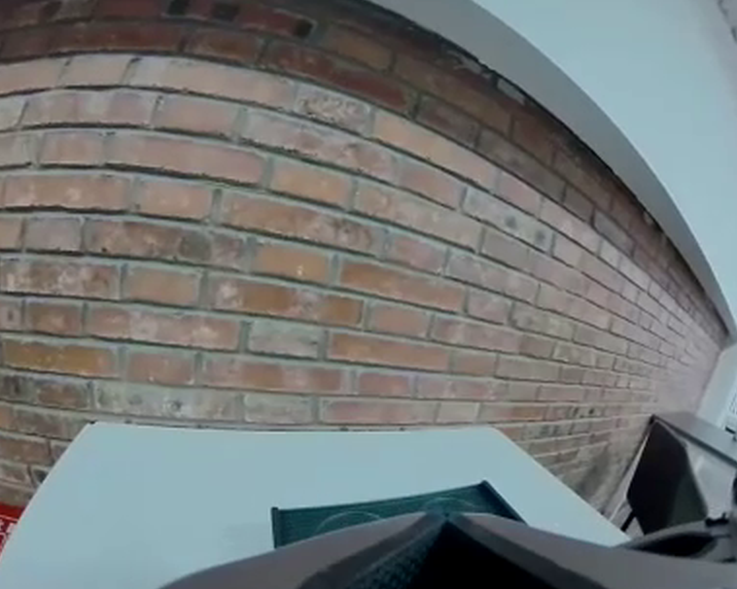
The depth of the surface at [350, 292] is 473 millimetres.
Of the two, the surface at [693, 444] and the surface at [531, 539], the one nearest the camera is the surface at [531, 539].
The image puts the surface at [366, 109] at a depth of 441 millimetres.
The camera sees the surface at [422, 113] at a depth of 462 millimetres.
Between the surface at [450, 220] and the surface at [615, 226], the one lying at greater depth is the surface at [615, 226].
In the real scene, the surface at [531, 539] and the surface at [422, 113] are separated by 549 millimetres, point to point.
